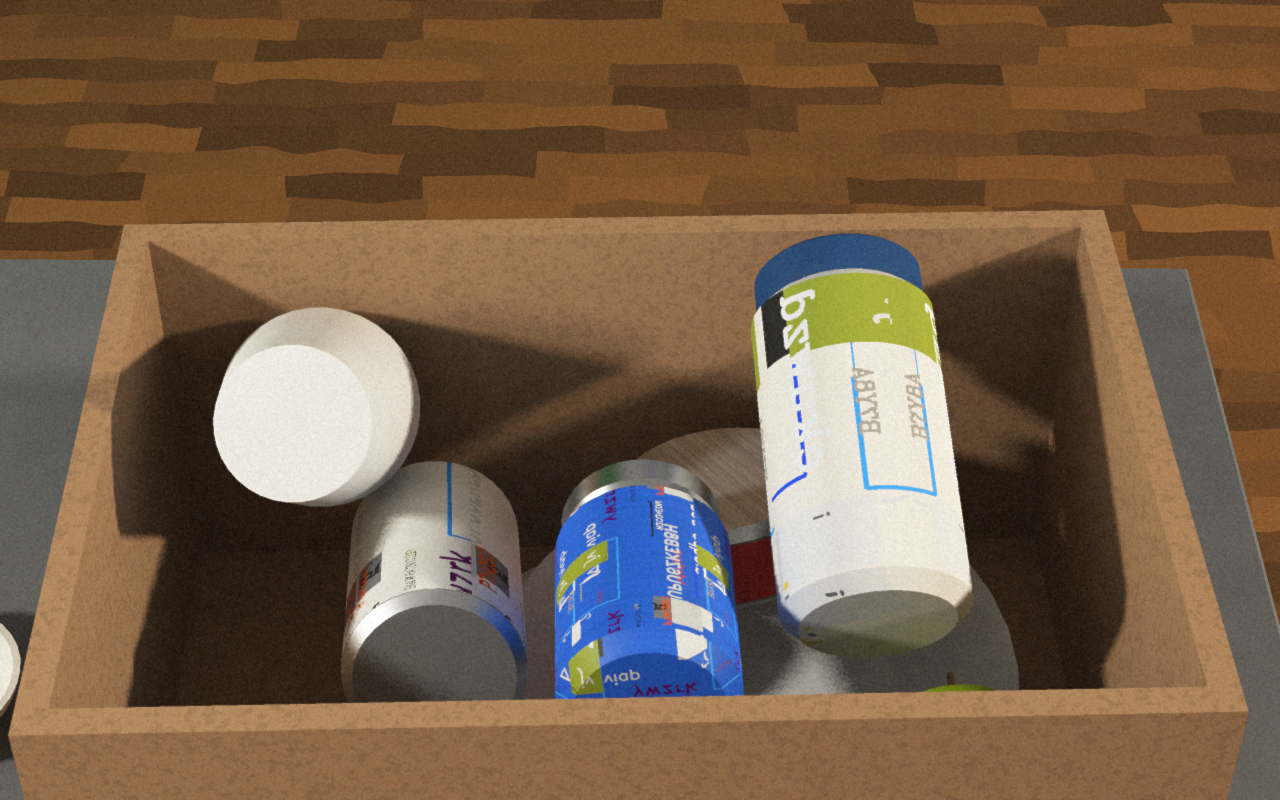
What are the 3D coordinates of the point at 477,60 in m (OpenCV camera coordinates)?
(-0.201, -0.421, 2.985)

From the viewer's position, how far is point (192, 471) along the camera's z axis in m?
1.001

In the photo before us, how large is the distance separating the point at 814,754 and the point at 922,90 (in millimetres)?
2258

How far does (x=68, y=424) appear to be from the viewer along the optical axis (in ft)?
3.617

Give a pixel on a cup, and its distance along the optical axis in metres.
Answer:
[317, 408], 0.833 metres

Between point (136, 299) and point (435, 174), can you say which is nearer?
point (136, 299)

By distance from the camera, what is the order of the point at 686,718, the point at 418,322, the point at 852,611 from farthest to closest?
1. the point at 418,322
2. the point at 852,611
3. the point at 686,718

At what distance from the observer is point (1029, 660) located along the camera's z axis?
98.5 centimetres

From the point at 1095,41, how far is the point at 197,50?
1122 mm

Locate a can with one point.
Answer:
[434, 591]

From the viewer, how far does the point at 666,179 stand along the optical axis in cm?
279.4

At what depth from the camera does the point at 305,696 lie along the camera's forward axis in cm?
97.0

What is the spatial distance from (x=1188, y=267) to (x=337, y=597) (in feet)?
5.993

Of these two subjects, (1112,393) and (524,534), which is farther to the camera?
(524,534)

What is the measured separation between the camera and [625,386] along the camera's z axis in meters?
0.977

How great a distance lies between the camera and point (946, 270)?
3.092 ft

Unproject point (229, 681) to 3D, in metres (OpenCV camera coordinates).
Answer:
(-0.166, 0.114, 0.976)

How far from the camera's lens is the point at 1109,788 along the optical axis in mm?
764

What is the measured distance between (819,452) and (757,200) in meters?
1.949
